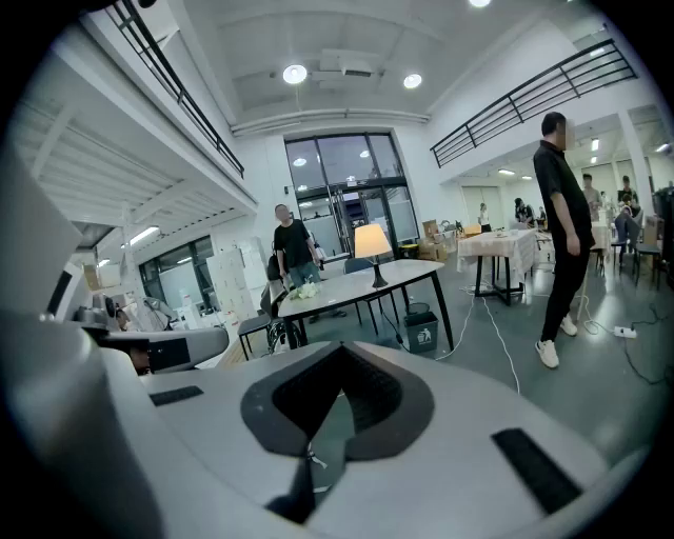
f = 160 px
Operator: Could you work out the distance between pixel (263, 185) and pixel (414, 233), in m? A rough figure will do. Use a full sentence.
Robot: The segment joining pixel (263, 185) and pixel (414, 233) has a length of 4.67 meters.
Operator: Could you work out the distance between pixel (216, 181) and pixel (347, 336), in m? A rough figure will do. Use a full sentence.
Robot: The segment joining pixel (216, 181) and pixel (347, 336) has a length of 2.82 meters.
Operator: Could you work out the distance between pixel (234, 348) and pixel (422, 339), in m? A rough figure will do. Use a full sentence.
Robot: The segment joining pixel (234, 348) and pixel (422, 339) has a length of 2.66 meters.
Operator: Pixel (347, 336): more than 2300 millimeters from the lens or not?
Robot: No
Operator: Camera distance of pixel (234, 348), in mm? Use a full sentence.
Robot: The camera is separated from pixel (234, 348) by 2085 millimeters.
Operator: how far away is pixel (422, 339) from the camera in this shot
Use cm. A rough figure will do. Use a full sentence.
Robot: Seen from the camera, pixel (422, 339) lies at a depth of 115 centimeters.
